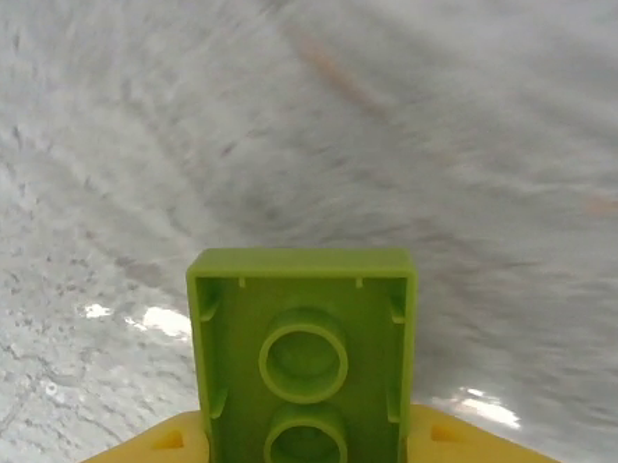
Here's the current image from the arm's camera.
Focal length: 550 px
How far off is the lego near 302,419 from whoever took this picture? Roughly 3.2 inches.
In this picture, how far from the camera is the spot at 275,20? 4.1 inches from the camera.
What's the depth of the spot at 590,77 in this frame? The spot at 590,77 sits about 4.0 inches away.
